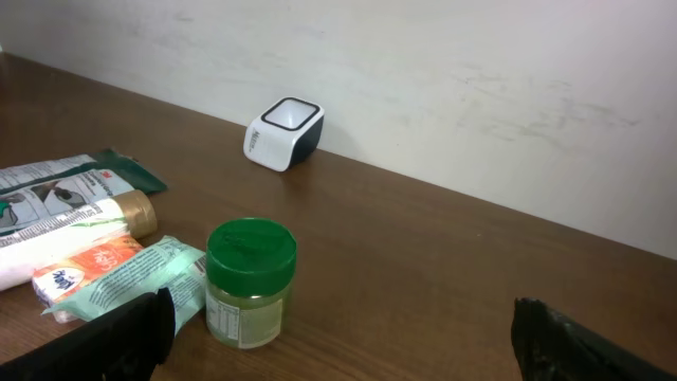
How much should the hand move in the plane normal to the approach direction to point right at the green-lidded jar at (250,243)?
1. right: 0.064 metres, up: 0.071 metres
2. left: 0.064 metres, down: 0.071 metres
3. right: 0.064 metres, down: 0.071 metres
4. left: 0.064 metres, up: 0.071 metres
2
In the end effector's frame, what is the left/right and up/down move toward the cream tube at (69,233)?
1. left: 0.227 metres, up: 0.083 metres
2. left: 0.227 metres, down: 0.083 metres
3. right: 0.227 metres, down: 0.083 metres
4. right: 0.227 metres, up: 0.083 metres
2
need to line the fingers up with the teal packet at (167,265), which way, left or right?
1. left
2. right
1
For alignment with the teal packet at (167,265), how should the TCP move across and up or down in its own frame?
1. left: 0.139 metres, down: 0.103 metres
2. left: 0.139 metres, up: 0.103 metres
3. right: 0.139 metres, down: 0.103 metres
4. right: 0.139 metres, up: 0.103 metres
1
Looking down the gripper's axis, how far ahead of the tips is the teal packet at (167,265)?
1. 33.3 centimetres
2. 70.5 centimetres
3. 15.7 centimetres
3
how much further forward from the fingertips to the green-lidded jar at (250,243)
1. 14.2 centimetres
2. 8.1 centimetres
1
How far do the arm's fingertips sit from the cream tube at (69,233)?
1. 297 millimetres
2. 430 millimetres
1
